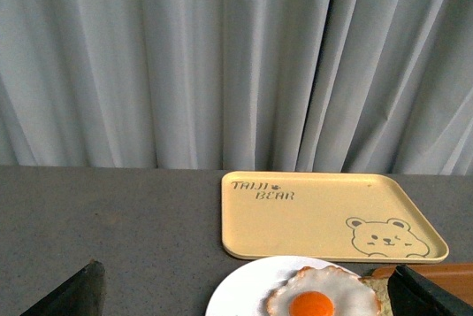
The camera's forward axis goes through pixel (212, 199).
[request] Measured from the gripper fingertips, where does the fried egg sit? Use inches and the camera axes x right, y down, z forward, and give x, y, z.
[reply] (3.9, 3.2, 9.3)
